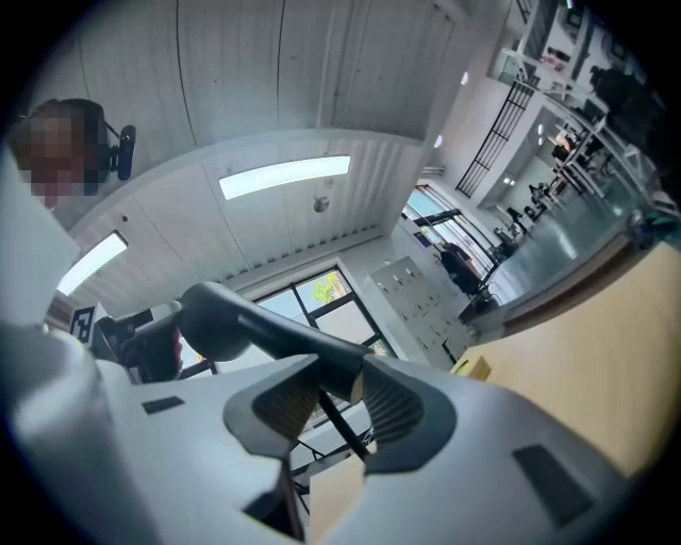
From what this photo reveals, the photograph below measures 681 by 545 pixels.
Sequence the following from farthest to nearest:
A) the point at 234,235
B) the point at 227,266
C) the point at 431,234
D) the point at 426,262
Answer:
1. the point at 431,234
2. the point at 426,262
3. the point at 227,266
4. the point at 234,235

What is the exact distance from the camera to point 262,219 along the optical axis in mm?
1792

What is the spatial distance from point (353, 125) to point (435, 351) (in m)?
2.82

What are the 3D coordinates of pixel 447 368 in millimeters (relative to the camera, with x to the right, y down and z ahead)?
(1321, 1165, 1656)

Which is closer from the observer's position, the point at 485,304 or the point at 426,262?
the point at 485,304

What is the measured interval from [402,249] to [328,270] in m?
1.62

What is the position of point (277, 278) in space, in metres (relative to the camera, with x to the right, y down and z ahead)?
(-1.030, 0.040, 2.476)

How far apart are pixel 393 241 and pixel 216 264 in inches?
127.35

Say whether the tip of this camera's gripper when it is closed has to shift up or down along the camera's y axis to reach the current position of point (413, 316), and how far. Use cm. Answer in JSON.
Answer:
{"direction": "down", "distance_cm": 47.9}

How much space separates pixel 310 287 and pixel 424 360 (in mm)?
2104

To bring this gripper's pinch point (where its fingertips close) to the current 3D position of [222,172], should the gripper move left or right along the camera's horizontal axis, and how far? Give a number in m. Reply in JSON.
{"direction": "left", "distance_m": 1.066}

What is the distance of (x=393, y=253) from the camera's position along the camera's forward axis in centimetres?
316.8

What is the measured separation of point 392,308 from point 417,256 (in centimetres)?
179.1

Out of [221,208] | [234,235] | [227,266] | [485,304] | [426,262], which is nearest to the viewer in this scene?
[221,208]

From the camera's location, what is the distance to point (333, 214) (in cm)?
240.7

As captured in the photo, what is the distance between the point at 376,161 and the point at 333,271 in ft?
6.56

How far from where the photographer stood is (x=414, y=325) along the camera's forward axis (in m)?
1.92

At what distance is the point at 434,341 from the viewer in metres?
1.84

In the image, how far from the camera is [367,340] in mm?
2516

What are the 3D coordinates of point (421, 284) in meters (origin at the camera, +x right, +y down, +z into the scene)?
(1.192, 0.133, 2.272)

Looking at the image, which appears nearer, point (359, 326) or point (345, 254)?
point (359, 326)

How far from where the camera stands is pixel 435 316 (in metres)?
2.02

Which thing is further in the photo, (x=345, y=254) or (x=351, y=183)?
(x=345, y=254)

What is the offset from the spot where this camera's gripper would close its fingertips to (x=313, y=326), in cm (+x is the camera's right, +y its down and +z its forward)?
(-44.7, 75.0, 238.8)

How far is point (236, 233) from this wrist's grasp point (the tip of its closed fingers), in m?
2.13

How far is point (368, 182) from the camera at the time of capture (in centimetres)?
221.0

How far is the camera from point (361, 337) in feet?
8.32
